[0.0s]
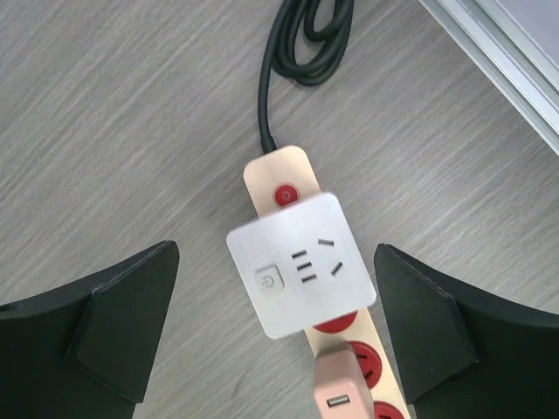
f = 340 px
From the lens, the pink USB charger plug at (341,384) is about 7.2 inches away.
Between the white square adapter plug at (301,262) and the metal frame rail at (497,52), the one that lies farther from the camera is the metal frame rail.
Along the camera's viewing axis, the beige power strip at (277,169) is 8.9 inches out.
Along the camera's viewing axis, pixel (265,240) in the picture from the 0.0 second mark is 6.6 inches out.
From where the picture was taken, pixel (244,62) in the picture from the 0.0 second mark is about 10.1 inches away.
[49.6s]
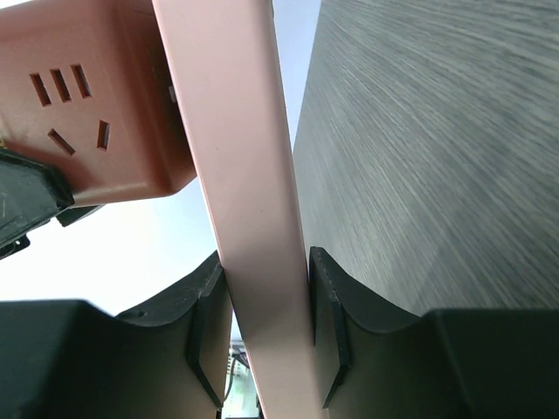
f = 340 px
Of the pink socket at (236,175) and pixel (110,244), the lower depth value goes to the pink socket at (236,175).
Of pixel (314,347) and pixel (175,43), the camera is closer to pixel (175,43).
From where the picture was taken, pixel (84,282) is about 27.2 inches away.
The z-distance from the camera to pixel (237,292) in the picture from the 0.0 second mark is 10.5 inches.
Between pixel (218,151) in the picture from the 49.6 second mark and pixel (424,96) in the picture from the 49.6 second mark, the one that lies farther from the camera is pixel (424,96) in the picture from the 49.6 second mark.
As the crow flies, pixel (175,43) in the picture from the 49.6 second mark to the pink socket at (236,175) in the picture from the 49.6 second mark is 1.5 inches.
